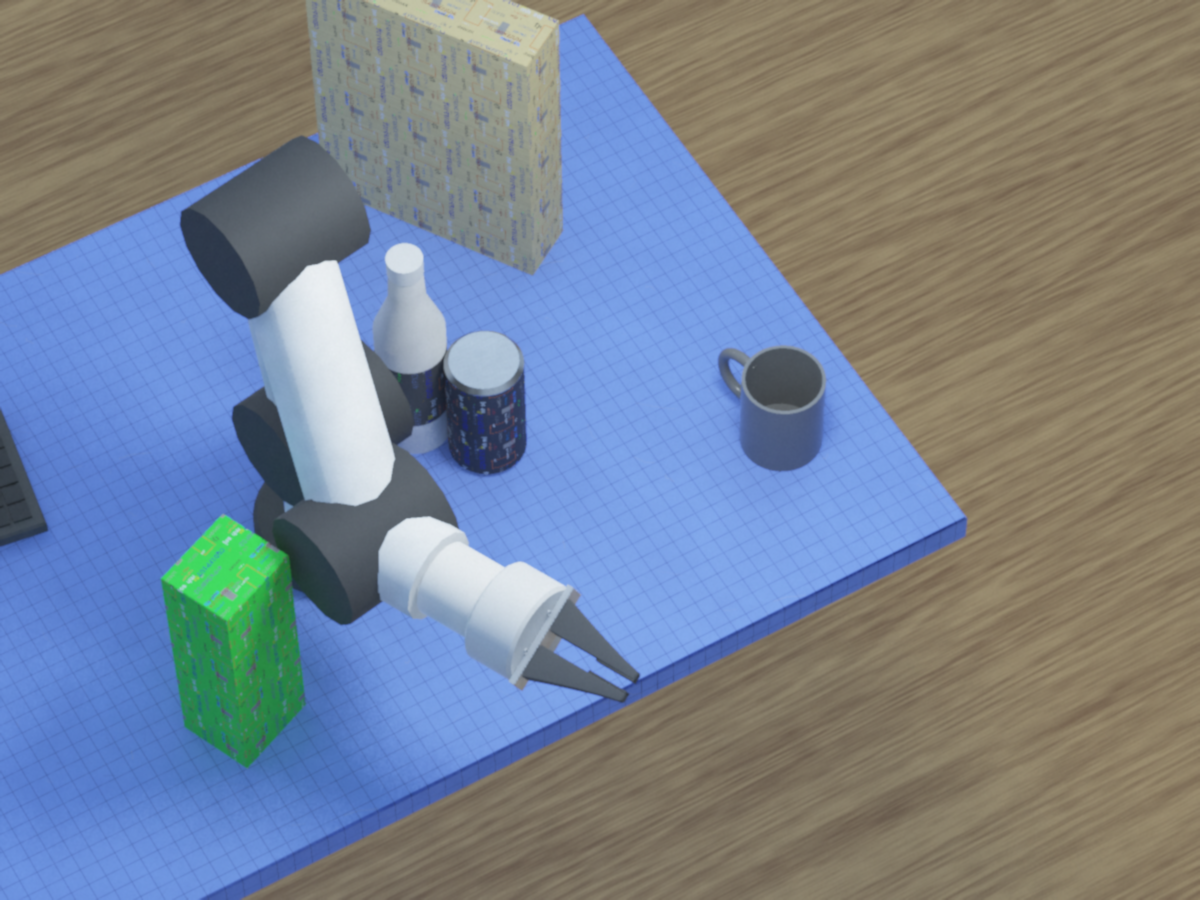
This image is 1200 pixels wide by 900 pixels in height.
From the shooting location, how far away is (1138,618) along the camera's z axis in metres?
4.55

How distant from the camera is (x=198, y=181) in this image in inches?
192.63

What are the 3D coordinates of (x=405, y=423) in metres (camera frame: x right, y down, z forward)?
(-0.155, -0.021, 3.456)

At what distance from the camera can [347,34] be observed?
3608 mm

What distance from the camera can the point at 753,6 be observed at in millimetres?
5036

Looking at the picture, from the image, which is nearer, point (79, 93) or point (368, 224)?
point (368, 224)

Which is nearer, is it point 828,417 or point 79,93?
point 828,417

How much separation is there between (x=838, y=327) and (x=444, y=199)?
112.1 centimetres

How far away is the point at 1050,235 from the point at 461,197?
4.237ft

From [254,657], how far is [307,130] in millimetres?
1653

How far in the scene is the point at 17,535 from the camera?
3586 mm

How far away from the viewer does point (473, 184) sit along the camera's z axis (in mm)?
3686

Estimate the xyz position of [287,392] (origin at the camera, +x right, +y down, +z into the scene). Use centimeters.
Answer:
(-23.8, -4.4, 330.0)

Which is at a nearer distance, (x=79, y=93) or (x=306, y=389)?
(x=306, y=389)

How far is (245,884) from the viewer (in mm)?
3420

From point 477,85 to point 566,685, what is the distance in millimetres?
573

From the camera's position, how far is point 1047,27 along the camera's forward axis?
197.45 inches
